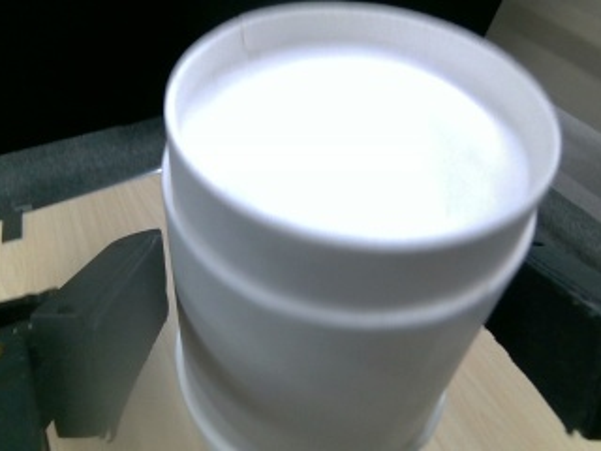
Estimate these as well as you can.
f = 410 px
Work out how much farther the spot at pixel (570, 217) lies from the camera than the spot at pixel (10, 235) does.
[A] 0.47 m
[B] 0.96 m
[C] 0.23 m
B
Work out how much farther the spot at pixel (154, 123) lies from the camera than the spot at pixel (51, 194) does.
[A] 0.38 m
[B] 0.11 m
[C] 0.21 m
C
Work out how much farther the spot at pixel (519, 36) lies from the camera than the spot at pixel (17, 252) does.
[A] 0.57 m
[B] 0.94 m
B
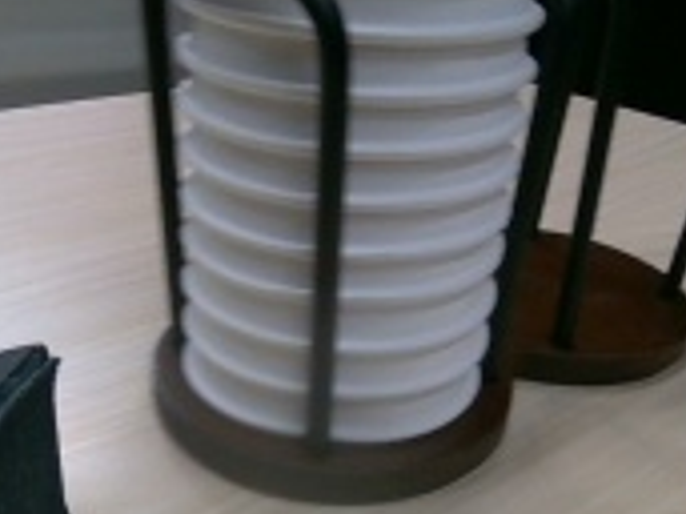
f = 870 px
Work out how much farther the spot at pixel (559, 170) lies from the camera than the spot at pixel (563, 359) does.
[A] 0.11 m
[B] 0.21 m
B
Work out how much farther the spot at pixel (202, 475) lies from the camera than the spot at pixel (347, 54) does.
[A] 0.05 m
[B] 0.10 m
A
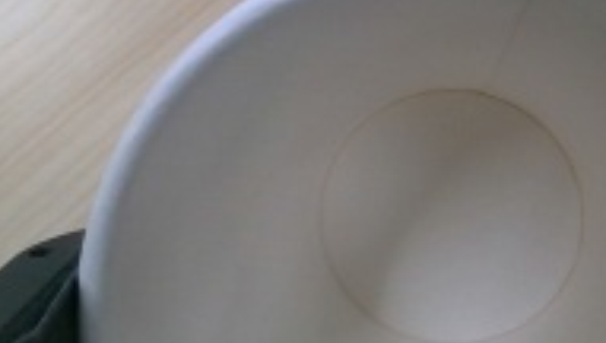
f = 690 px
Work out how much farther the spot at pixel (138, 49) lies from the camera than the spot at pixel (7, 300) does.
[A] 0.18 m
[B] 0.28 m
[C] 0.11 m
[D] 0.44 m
A
